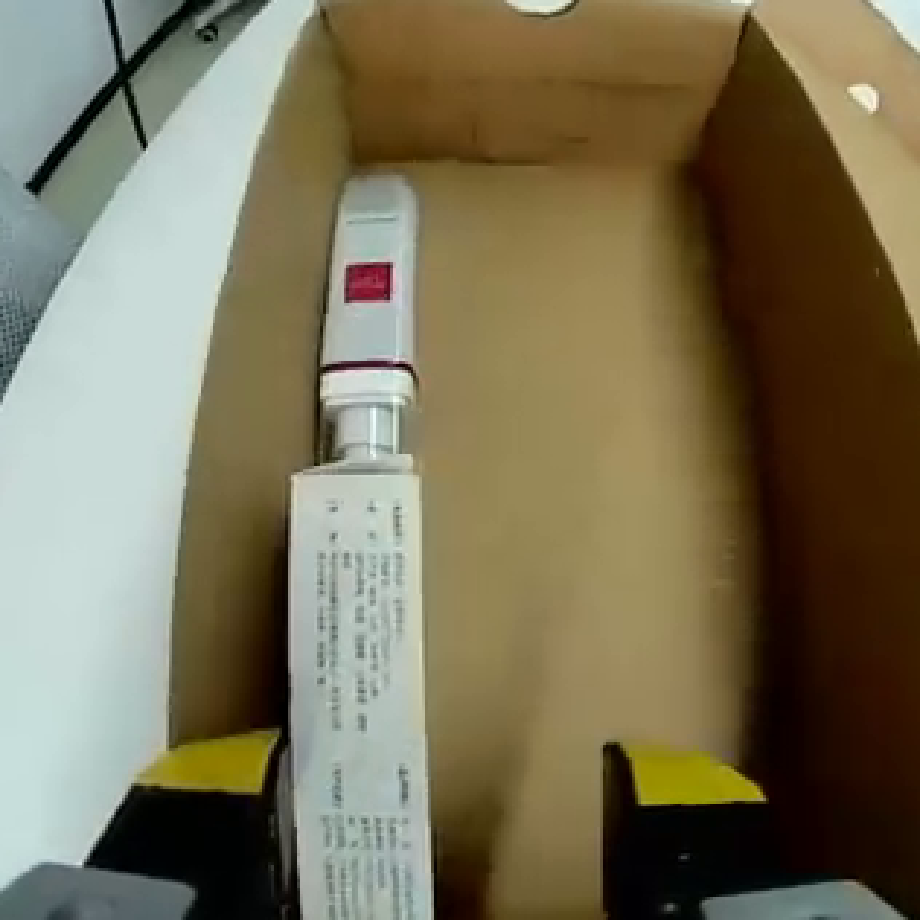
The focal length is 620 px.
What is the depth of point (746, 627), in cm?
17.1
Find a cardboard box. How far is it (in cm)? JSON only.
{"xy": [767, 464], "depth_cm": 18.4}
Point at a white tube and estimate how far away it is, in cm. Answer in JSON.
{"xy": [371, 379], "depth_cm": 17.4}
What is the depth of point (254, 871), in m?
0.067
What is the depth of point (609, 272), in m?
0.215
